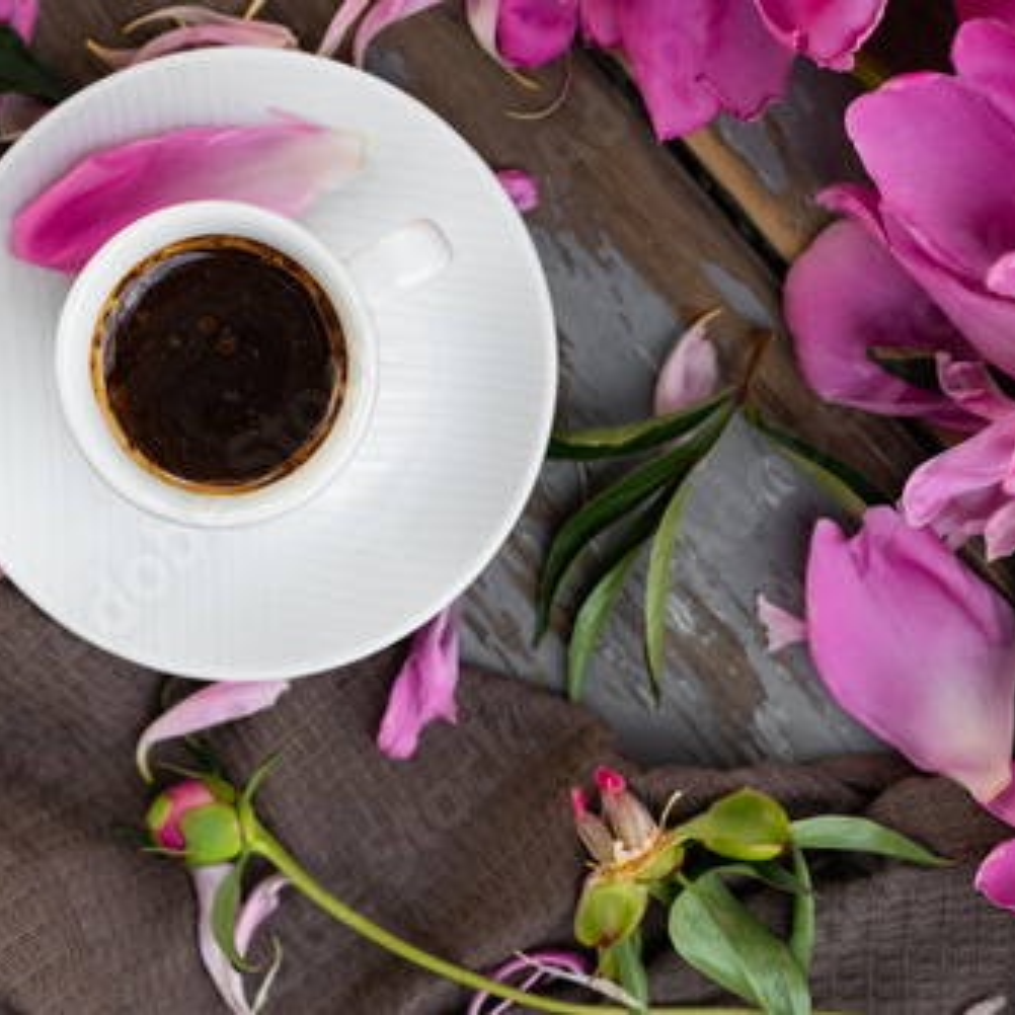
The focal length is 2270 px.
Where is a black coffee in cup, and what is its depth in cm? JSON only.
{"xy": [220, 363], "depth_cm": 43.6}
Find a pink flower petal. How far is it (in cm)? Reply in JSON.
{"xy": [177, 180], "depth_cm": 41.7}
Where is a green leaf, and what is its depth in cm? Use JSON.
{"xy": [615, 512], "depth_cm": 44.5}
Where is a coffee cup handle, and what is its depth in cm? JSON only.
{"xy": [399, 262], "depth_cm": 39.5}
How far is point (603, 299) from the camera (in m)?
0.447
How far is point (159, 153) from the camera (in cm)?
41.3
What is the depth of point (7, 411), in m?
0.426
